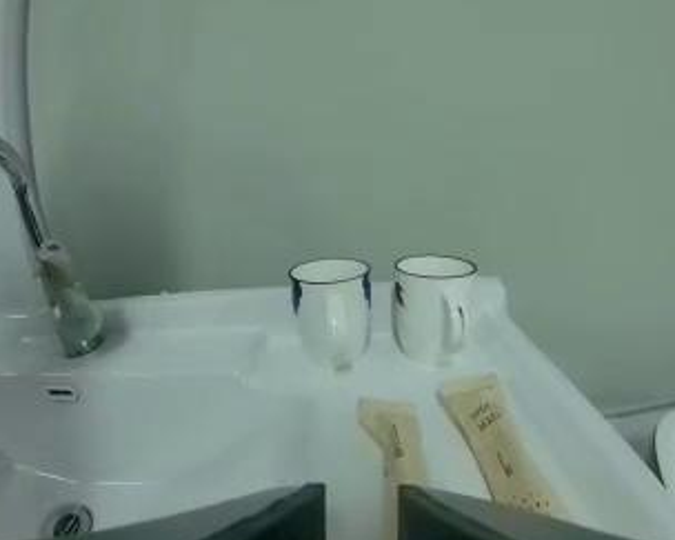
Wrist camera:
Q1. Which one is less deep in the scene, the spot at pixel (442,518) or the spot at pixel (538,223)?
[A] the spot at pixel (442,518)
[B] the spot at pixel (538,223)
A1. A

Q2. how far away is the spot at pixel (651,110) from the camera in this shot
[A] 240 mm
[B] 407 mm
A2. B

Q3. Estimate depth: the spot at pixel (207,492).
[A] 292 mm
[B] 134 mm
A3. A

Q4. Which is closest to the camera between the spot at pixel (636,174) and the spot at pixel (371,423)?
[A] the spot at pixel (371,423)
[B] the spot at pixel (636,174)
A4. A

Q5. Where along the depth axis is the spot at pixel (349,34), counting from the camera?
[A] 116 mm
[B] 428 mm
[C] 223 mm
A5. B

